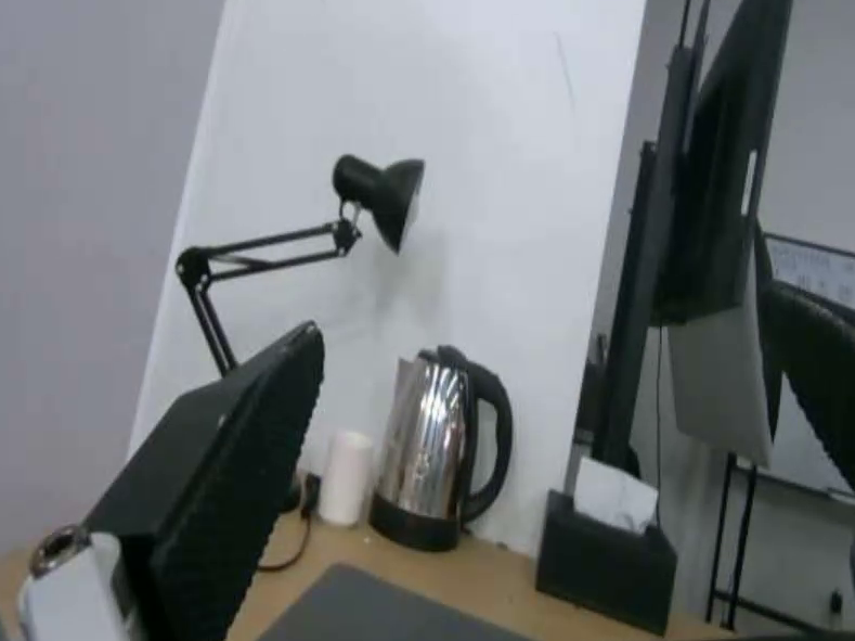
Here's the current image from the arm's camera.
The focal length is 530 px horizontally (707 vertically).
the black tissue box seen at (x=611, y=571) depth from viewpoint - 31 inches.
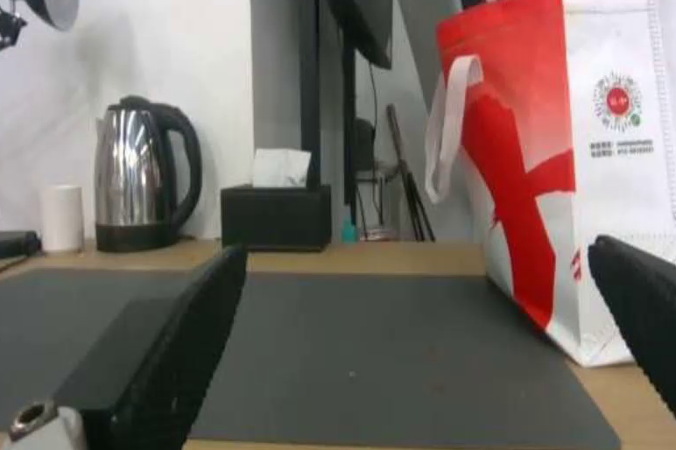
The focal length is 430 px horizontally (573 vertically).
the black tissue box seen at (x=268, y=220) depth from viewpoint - 33 inches.
